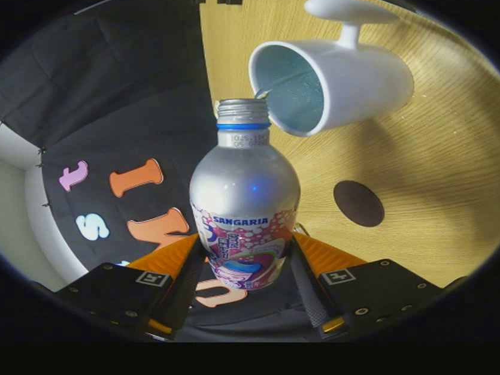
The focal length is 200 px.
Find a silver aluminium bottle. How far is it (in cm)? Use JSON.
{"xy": [244, 185], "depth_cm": 9.0}
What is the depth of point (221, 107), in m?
0.10
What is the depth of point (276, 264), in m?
0.12
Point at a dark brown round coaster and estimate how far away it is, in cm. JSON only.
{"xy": [358, 203], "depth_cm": 20.4}
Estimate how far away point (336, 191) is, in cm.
24.1
